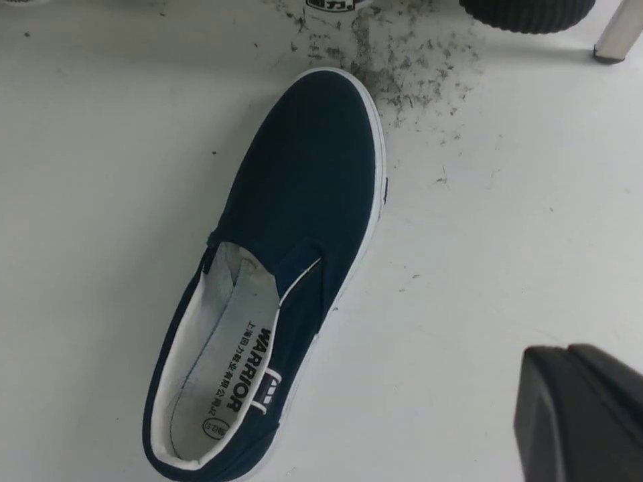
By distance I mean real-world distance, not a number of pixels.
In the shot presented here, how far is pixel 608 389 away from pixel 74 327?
37.1 centimetres

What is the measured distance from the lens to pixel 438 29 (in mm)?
460

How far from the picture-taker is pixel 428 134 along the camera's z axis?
43.4 cm

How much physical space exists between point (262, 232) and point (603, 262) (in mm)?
229

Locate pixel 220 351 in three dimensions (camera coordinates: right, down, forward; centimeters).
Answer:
(-6.0, 6.6, 36.2)

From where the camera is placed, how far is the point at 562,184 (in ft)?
1.37

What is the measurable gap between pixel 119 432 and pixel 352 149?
228 mm

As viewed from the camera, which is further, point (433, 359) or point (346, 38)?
point (346, 38)

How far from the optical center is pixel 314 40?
46.2 cm

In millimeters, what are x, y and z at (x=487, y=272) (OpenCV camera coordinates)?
(109, 21, 400)

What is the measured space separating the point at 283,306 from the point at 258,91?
188mm

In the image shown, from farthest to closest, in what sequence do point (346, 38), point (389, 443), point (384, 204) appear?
1. point (346, 38)
2. point (384, 204)
3. point (389, 443)

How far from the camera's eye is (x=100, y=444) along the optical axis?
0.38m

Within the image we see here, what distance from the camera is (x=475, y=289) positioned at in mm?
397

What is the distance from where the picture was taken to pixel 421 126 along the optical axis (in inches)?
17.17

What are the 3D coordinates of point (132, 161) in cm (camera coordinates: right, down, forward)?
(-13.5, -5.7, 43.6)

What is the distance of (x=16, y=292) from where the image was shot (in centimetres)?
40.9

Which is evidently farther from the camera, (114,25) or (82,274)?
(114,25)

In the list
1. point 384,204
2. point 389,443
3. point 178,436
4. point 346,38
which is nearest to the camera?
point 178,436

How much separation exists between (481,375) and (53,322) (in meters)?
0.28

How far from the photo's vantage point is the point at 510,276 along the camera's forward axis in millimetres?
399

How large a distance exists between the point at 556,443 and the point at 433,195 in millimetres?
343

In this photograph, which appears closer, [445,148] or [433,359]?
[433,359]
